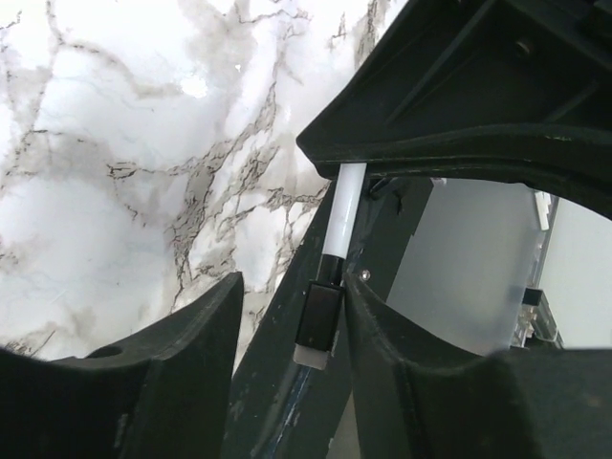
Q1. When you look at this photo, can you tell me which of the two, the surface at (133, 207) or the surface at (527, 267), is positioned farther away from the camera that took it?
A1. I'd go with the surface at (527, 267).

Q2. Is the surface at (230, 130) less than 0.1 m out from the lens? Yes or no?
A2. No.

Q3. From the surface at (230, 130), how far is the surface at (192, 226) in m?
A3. Somewhere around 0.06 m.

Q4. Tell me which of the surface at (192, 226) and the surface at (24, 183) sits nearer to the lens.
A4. The surface at (24, 183), it seems.

